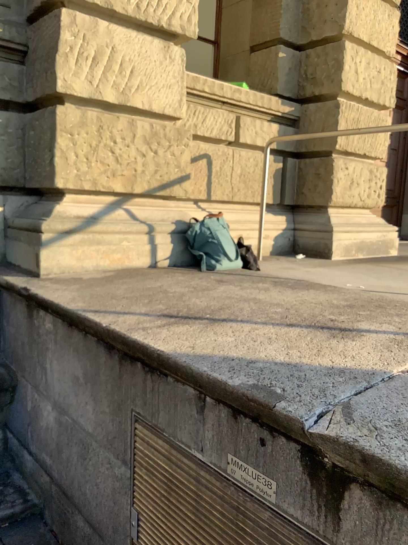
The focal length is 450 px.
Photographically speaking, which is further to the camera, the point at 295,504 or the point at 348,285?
the point at 348,285

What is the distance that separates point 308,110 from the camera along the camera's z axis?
438 cm

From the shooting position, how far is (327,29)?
420 cm

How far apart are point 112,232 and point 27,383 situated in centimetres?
100

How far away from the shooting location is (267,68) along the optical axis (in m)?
4.38

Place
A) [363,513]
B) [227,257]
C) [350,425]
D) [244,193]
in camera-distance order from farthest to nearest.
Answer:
[244,193] → [227,257] → [363,513] → [350,425]

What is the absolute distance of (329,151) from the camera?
4.29 metres

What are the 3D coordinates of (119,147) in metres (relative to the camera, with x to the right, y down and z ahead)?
(-0.51, -0.72, 2.74)

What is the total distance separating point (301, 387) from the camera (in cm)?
107

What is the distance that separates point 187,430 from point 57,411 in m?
1.11

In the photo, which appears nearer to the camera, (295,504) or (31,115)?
(295,504)

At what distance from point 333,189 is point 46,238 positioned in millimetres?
2846

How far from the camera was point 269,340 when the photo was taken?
1412mm

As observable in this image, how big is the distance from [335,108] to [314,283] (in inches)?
96.9

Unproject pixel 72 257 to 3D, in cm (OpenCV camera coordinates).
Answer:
(-72, -5, 248)

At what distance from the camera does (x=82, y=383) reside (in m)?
2.03

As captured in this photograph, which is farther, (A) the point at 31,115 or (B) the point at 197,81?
(B) the point at 197,81

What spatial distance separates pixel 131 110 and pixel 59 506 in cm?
225

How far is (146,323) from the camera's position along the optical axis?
1587mm

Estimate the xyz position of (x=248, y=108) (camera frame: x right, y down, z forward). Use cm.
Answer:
(40, -140, 402)

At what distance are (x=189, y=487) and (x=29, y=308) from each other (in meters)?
1.43

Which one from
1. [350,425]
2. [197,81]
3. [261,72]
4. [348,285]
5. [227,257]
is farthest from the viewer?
[261,72]

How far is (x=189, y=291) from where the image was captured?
2.07 meters
